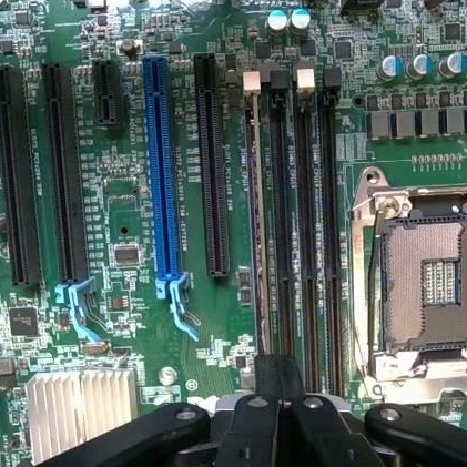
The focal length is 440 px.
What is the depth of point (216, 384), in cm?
19.5
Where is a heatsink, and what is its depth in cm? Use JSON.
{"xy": [77, 406], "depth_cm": 18.6}
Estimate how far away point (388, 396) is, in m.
0.188
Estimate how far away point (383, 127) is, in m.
0.180
